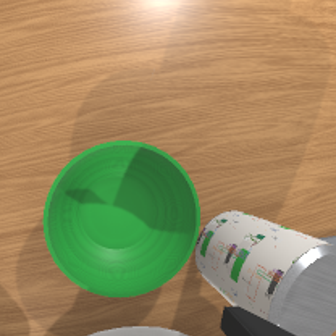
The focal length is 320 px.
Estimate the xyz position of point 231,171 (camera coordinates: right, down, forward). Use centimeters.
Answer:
(5.5, 0.3, 27.2)

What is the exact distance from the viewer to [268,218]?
0.28 metres

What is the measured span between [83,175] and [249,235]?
0.12 m

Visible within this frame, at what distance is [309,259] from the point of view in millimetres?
154

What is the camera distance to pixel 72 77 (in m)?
0.23

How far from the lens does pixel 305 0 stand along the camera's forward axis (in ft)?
0.98

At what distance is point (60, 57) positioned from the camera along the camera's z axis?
230 mm

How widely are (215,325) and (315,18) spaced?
32.4 cm

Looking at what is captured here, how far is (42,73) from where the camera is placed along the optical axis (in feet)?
0.74

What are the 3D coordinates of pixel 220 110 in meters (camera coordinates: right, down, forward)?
(0.045, -0.048, 0.268)

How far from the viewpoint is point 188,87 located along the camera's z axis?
0.852ft

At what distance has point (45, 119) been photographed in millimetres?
228

